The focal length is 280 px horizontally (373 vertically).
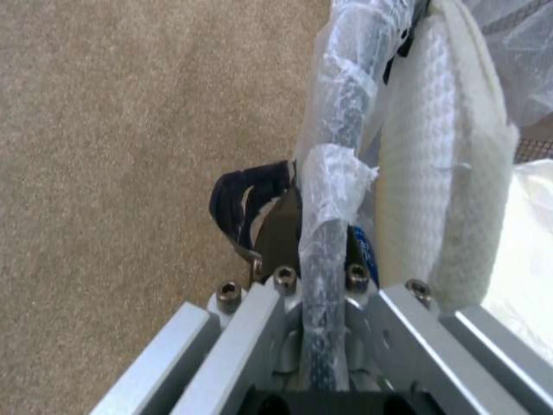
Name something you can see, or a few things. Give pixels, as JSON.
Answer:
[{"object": "slipper", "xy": [438, 173]}]

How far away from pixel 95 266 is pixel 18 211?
0.087 meters

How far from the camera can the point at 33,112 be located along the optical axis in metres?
0.322

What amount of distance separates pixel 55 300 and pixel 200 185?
17.7 centimetres

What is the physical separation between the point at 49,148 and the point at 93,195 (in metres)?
0.063

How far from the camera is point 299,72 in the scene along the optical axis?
469 mm

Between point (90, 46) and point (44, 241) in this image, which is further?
point (90, 46)

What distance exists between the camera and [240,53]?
17.29 inches

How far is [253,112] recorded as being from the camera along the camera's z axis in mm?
419

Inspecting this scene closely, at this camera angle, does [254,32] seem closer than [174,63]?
No

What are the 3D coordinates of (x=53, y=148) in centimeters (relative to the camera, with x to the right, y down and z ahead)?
(-25.3, -5.2, 31.8)

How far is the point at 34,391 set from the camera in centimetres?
26.1

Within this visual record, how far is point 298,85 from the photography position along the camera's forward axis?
0.461m

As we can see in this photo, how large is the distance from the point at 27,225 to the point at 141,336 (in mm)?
146

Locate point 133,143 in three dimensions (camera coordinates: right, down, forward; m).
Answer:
(-0.176, -0.062, 0.349)

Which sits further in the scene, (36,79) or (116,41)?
(116,41)

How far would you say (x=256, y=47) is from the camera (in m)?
0.452

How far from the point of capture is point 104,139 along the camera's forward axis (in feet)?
1.112
